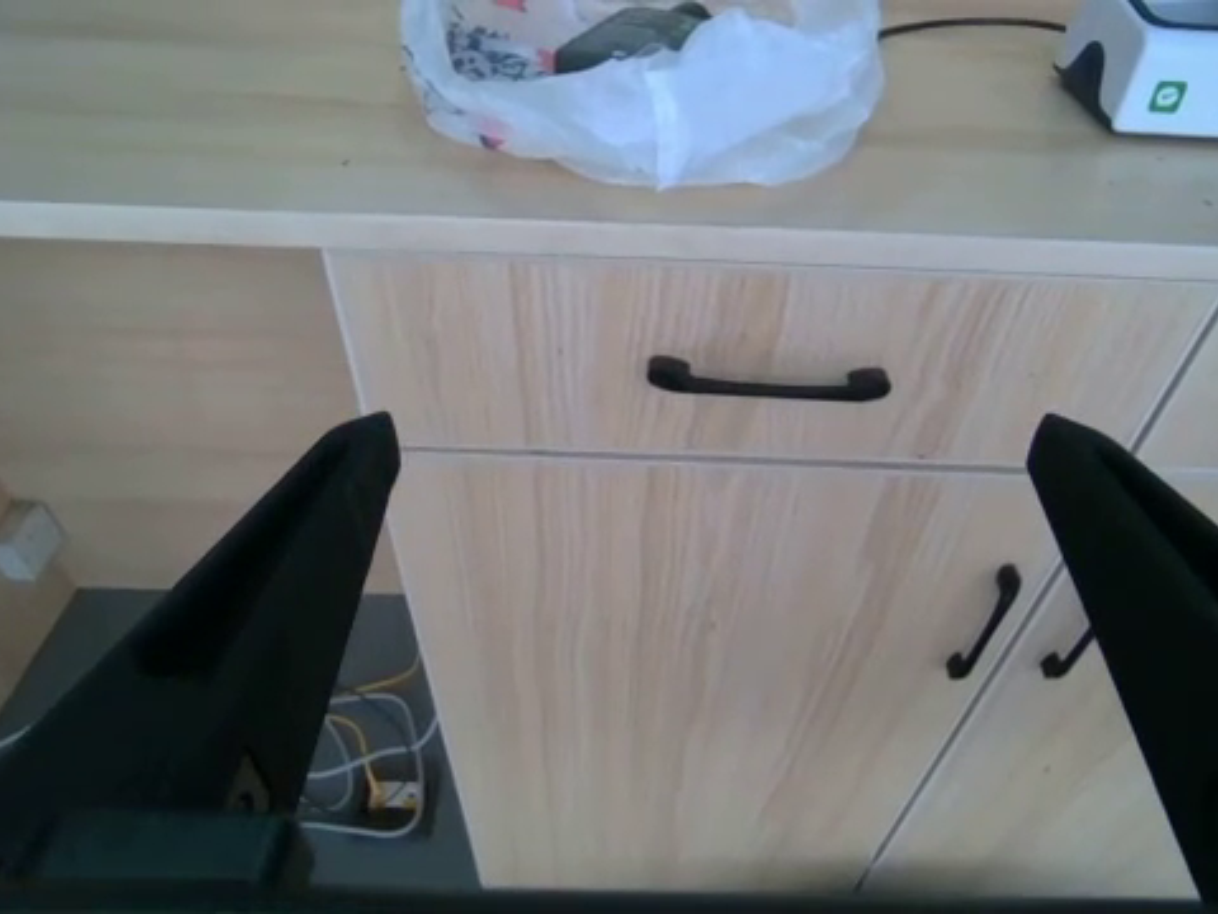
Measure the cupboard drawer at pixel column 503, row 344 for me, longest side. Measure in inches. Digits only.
17.4
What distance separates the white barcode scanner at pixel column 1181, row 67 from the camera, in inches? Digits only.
18.9
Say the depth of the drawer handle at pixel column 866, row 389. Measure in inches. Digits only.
17.9
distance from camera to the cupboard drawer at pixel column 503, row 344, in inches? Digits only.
17.5
